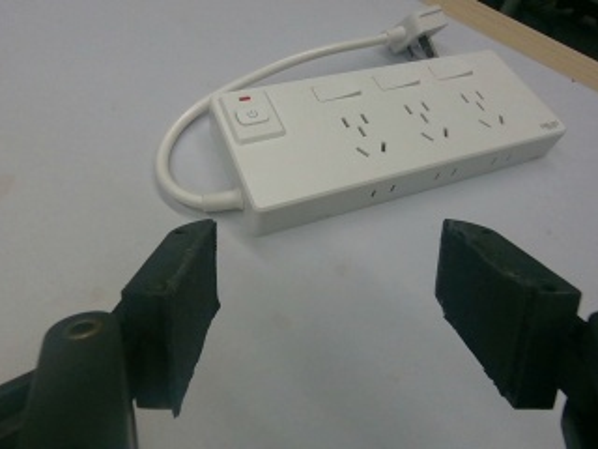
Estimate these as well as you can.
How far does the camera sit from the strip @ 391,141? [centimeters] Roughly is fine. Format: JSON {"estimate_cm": 23}
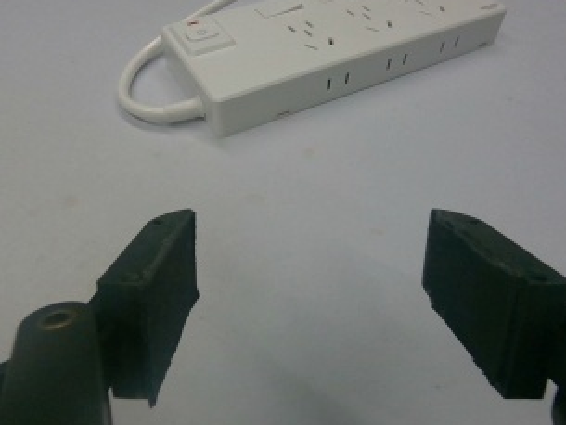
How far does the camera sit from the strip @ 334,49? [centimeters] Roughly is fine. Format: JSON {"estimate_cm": 23}
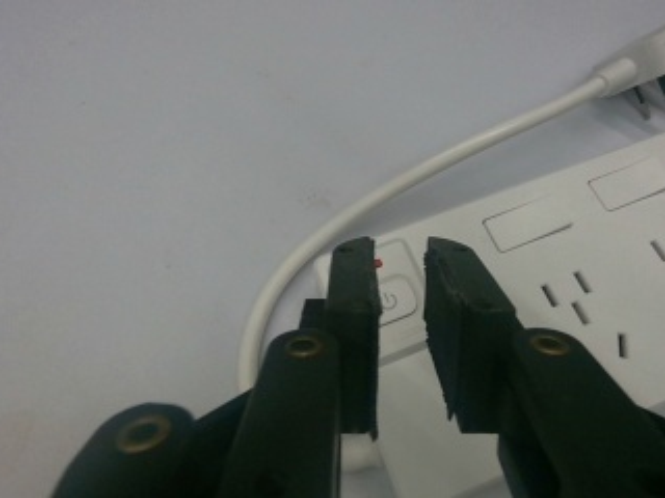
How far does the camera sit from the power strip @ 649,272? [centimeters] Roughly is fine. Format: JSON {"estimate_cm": 15}
